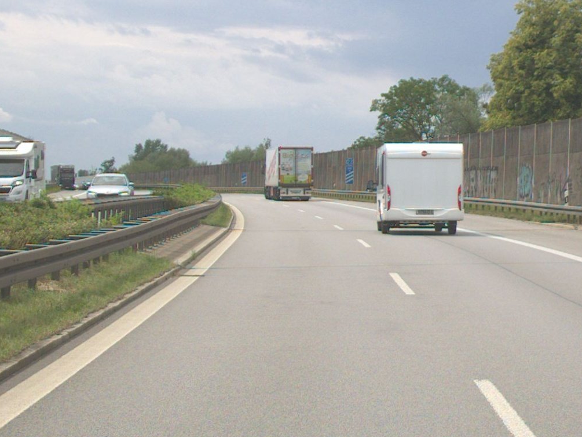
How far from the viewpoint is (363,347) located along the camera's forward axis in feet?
61.4

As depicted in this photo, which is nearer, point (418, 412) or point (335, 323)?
point (418, 412)

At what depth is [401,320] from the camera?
22550 mm

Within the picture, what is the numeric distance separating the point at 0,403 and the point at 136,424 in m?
1.55

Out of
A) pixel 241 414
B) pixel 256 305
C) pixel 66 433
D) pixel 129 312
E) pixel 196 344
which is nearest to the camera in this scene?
pixel 66 433

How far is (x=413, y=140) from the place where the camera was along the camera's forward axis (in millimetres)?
55920

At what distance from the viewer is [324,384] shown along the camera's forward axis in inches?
601

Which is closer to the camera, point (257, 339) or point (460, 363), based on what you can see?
point (460, 363)

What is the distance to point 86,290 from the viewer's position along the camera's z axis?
922 inches

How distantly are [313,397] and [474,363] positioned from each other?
3.22 metres

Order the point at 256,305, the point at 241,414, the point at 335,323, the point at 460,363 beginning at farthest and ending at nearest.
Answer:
the point at 256,305
the point at 335,323
the point at 460,363
the point at 241,414

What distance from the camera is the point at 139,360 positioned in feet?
55.8

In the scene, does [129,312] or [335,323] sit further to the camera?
[129,312]

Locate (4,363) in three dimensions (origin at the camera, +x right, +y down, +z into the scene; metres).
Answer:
(-2.20, 1.10, 15.36)

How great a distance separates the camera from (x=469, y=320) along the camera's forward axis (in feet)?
73.6

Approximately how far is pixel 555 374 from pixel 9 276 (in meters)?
5.22

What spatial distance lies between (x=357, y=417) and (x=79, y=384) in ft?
8.74

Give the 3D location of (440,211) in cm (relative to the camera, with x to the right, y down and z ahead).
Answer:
(423, -21, 5589)

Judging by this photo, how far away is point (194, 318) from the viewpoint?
22345mm

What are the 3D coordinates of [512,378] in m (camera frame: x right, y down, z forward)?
(1.79, 1.28, 15.94)

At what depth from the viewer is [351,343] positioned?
19.0 meters

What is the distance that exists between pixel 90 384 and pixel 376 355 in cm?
365

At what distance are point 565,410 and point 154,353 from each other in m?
5.10
